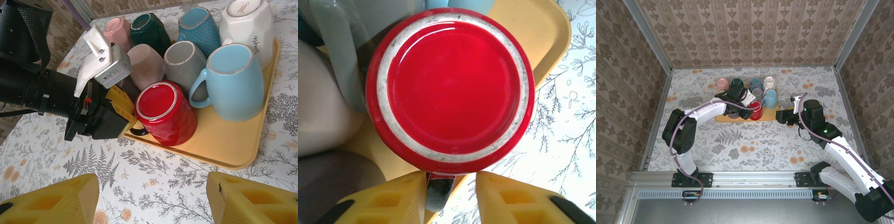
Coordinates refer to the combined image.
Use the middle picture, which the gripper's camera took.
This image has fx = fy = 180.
Pointing the fingers straight at the upside-down red mug at x=450, y=88 calls for a shift of zero centimetres left and four centimetres up.
